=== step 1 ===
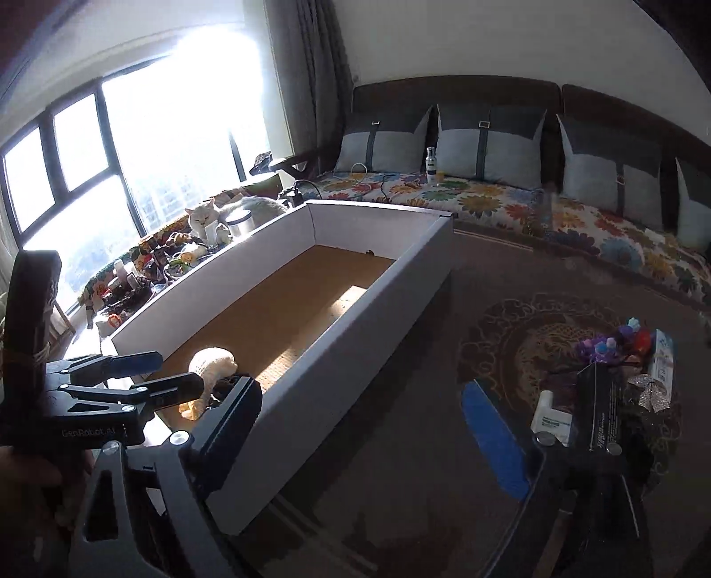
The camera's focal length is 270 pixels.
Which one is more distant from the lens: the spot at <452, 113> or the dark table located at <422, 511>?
the spot at <452, 113>
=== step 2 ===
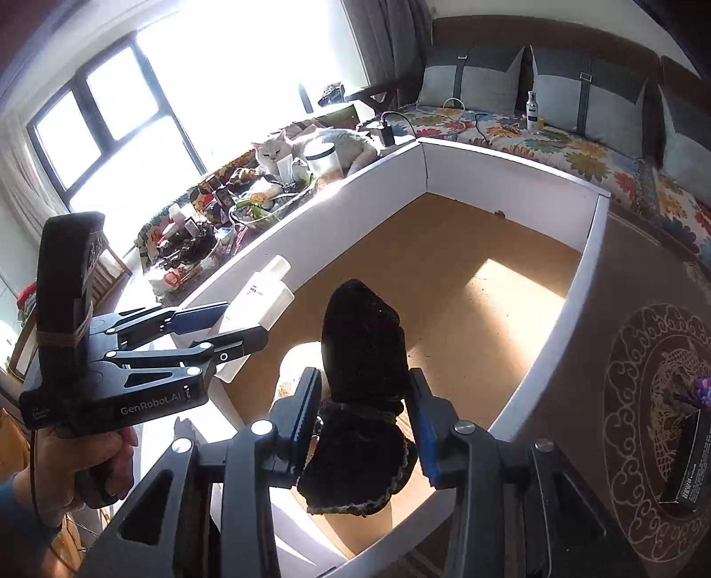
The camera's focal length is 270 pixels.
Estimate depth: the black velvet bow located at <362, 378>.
0.111 meters
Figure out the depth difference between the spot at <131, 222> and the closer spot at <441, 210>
1.503 meters
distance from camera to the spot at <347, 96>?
1.059 meters
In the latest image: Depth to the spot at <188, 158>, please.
2.018 meters
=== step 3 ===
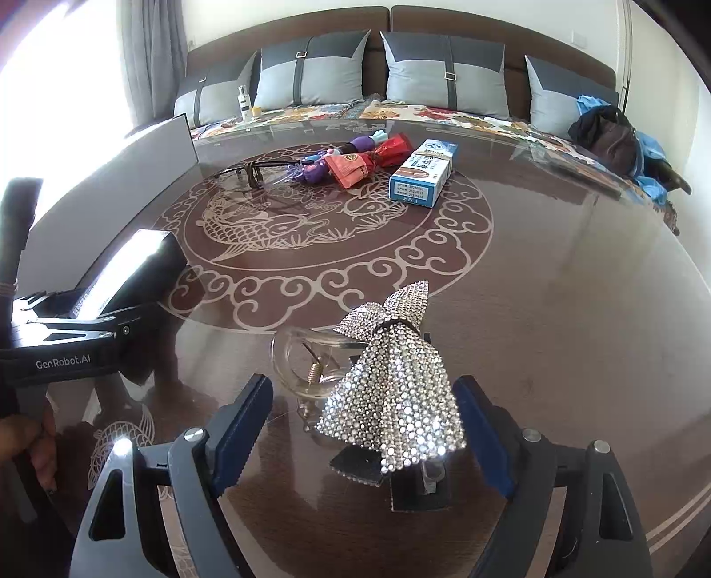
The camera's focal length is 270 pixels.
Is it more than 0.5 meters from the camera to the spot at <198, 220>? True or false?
false
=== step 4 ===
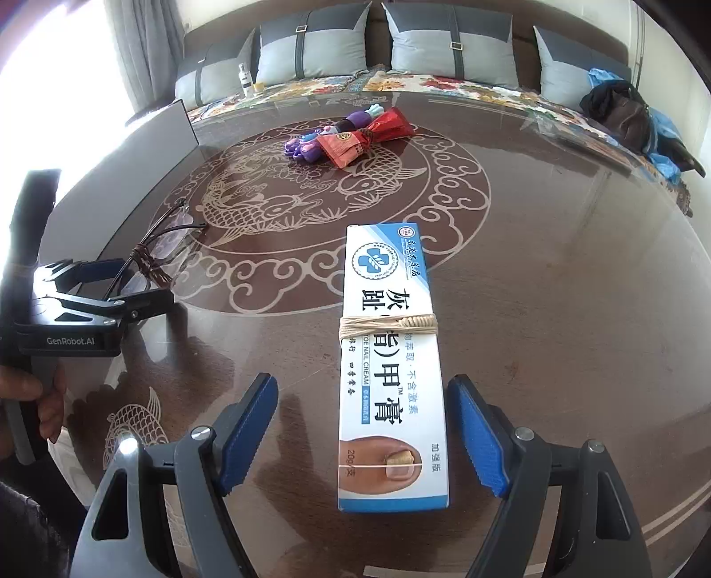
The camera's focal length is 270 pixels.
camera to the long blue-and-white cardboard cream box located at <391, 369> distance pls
0.105 meters
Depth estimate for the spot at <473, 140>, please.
0.264 meters
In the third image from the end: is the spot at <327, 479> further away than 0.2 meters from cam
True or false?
false
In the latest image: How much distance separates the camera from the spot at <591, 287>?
0.143 meters
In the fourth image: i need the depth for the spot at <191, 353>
0.143 meters
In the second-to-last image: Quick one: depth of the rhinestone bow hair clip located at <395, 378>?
0.090 meters
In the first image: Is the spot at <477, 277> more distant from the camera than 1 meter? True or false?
false
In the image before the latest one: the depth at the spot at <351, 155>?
0.241 meters
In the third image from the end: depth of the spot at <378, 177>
0.364 meters
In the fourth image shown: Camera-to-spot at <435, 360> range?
0.105 meters
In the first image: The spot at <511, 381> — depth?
0.261 meters
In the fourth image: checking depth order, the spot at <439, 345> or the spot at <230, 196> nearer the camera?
the spot at <439, 345>
